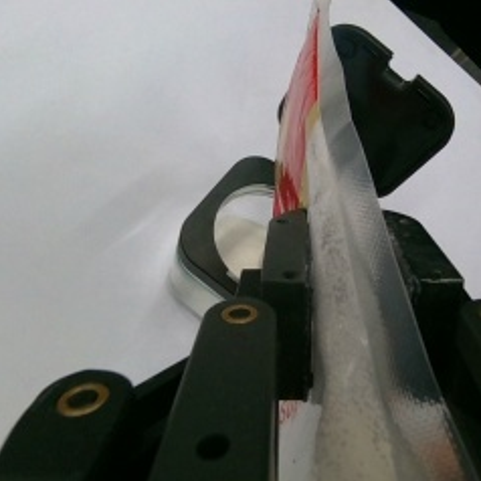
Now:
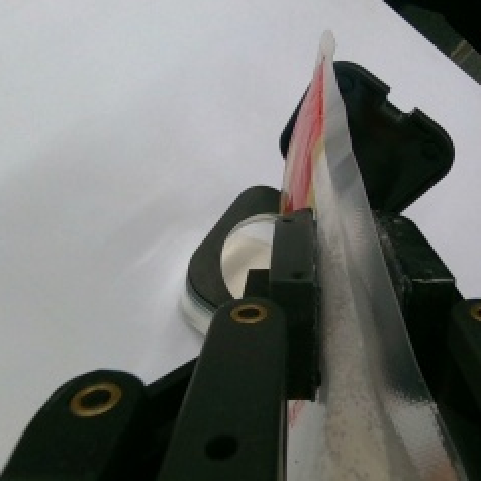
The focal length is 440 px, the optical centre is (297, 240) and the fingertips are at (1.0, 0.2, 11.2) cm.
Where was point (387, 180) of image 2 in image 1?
[386, 151]
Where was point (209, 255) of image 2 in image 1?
[201, 221]
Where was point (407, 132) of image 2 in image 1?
[408, 100]
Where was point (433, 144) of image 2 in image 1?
[434, 113]
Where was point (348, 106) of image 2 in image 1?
[347, 71]
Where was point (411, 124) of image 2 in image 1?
[412, 91]
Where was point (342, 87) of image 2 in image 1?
[341, 51]
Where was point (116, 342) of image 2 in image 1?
[104, 317]
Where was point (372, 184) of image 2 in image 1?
[373, 156]
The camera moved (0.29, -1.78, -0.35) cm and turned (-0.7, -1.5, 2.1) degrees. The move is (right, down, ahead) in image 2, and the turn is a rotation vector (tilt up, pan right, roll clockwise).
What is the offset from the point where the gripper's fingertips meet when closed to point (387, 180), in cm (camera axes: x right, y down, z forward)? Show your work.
Same point in image 1: (386, 151)
Lens distortion: small
Corrected for the turn = (386, 151) rotated by (0.7, 1.5, -2.1) degrees = (395, 141)
Parallax in y = 141 − 180 = -39 px
Pixels from centre = 141 − 240 = -99 px
Depth = (focal length × move down − pixels from centre × move ahead) / parallax = (440 × (-1.78) − (-99) × (-0.35)) / (-39) = (-783.2 − 34.65) / (-39) = -817.85 / (-39) = 21.0 cm
Right of the camera = (x − centre x) × depth / focal length = (387 − 297) × 21.0 / 440 = 4.3 cm
Down from the camera = (y − centre y) × depth / focal length = (180 − 240) × 21.0 / 440 = -2.9 cm
Offset = (right, down, depth) − fingertips = (4.3, -2.9, 21.0) − (1.0, 0.2, 11.2) = (3.3, -3.1, 9.8) cm
Between the fingers? no
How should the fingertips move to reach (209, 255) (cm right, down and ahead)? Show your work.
Same point in image 1: (201, 221)
Lens distortion: small
Corrected for the turn = (201, 221) rotated by (0.7, 1.5, -2.1) degrees = (212, 219)
Parallax in y = 219 − 255 = -36 px
Pixels from centre = 219 − 240 = -21 px
Depth = (focal length × move down − pixels from centre × move ahead) / parallax = (440 × (-1.78) − (-21) × (-0.35)) / (-36) = (-783.2 − 7.35) / (-36) = -790.55 / (-36) = 22.0 cm
Right of the camera = (x − centre x) × depth / focal length = (209 − 297) × 22.0 / 440 = -4.4 cm
Down from the camera = (y − centre y) × depth / focal length = (255 − 240) × 22.0 / 440 = 0.8 cm
Offset = (right, down, depth) − fingertips = (-4.4, 0.8, 22.0) − (1.0, 0.2, 11.2) = (-5.4, 0.6, 10.8) cm
Between the fingers? no
